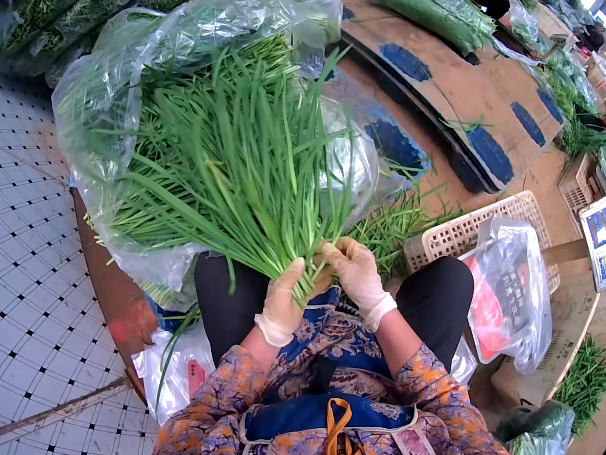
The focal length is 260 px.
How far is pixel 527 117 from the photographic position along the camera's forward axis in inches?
31.14

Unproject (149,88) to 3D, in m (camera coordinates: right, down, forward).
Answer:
(-0.296, -0.276, 0.395)

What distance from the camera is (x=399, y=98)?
91.4cm

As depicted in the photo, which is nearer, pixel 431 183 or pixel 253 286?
pixel 253 286

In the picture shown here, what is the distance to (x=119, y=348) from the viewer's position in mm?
749

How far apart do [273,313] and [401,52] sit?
106.7 centimetres

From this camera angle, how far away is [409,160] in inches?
31.89

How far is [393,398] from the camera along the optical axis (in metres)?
0.336

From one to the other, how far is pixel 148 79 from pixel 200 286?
40.2 centimetres

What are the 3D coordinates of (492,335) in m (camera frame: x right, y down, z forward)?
(0.474, 0.256, 0.485)

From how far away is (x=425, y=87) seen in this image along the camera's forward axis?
76.8cm

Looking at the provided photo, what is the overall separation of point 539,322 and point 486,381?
0.569m

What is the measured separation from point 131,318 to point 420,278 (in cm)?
97.6

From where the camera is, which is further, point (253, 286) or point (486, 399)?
point (486, 399)

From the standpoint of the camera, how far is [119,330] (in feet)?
2.550

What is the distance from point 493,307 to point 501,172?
541mm

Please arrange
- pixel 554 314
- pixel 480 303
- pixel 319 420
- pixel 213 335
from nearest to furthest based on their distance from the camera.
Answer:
pixel 319 420, pixel 213 335, pixel 480 303, pixel 554 314

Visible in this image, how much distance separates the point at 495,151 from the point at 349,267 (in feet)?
2.736

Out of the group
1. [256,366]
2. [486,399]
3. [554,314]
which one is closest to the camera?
[256,366]

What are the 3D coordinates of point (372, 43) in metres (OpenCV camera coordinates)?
(0.258, -0.726, 0.814)

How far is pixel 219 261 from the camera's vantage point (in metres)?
0.424

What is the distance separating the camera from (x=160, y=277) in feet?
1.336

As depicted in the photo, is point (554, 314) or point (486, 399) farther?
point (486, 399)
